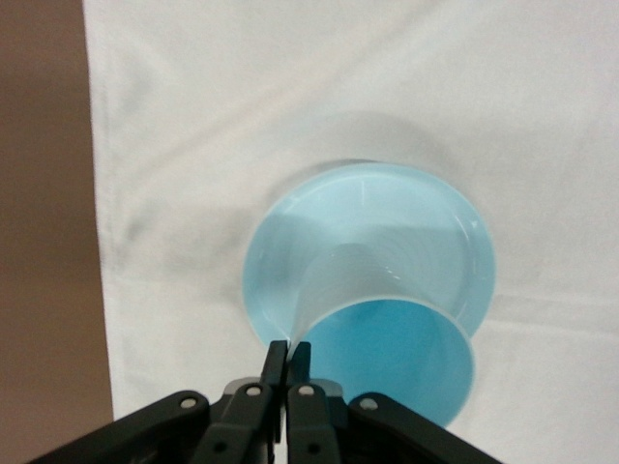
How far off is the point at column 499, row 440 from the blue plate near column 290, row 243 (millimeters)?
The distance is about 287 mm.

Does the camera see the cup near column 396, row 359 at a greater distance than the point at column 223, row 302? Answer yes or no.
no

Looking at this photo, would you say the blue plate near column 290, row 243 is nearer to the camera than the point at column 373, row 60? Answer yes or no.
no

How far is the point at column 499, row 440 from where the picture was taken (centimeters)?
Roughly 36.0 cm.

